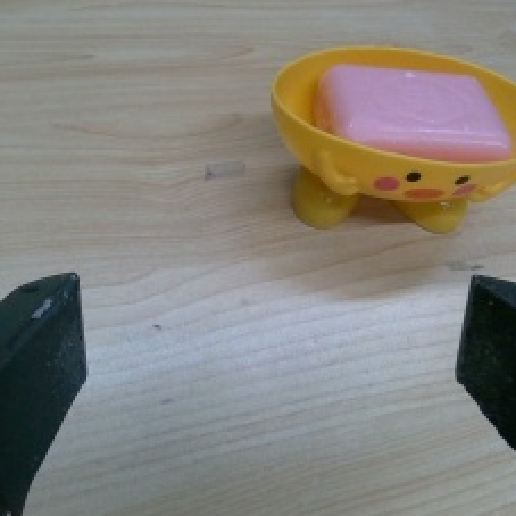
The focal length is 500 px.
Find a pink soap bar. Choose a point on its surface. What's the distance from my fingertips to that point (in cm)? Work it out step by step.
Where the fingertips would meet: pixel (267, 305), depth ≈ 11.4 cm
Pink soap bar: pixel (410, 112), depth ≈ 20.5 cm
Ahead = object depth - fingertip depth = 20.5 - 11.4 = 9.1 cm
Right of the fingertips ≈ 6.7 cm
Down from the fingertips ≈ -7.4 cm
Straight-line distance = √(ahead² + right² + down²) = √(9.1² + 6.7² + (-7.4)²) = 13.5 cm
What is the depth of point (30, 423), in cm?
7.4
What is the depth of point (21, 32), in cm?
28.7
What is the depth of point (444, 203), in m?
0.239
